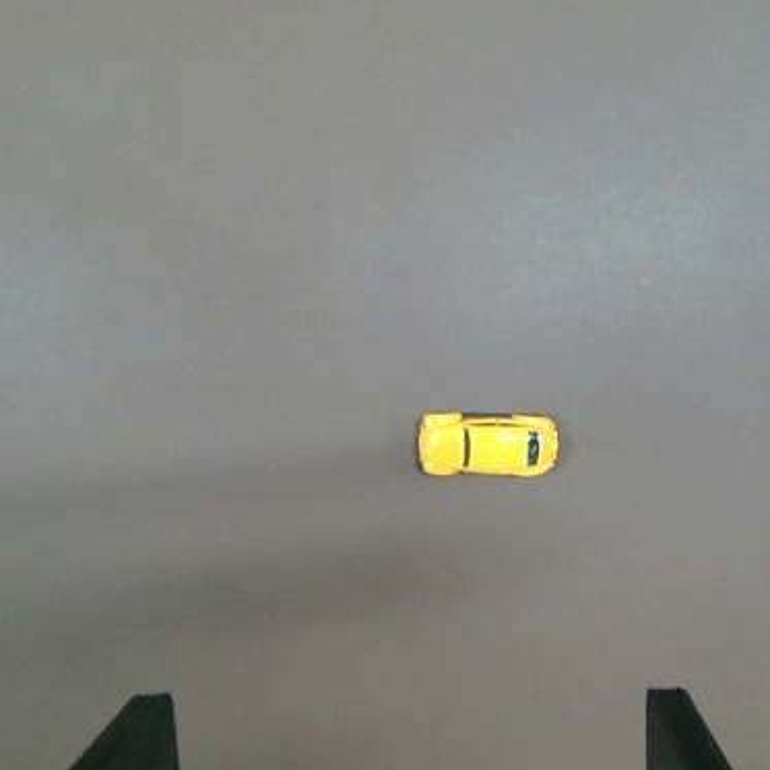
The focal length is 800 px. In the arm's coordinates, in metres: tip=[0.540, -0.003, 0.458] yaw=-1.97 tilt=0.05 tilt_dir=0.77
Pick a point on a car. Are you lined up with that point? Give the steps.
Car: at (500, 444)
Going straight down, the gripper lands at: (477, 436)
Error right in the image: about 0.018 m
Error up in the image: about -0.007 m
Image right, in the arm's axes = (cos(yaw), sin(yaw)) = (cos(-1.97), sin(-1.97)) = (-0.389, -0.921)
Image up, in the arm's axes = (-sin(yaw), cos(yaw)) = (0.921, -0.389)
Move = error right * image right + error up * image up = 0.018 * (-0.389, -0.921) + (-0.007) * (0.921, -0.389) = (-0.013, -0.014) m
Target = tip + move = (0.540, -0.003) + (-0.013, -0.014) = (0.527, -0.017) m
Length of the move = sqrt((-0.013)^2 + (-0.014)^2) = 0.019 m
Lined up (within 0.02 m)? 0.019 < 0.02, so yes
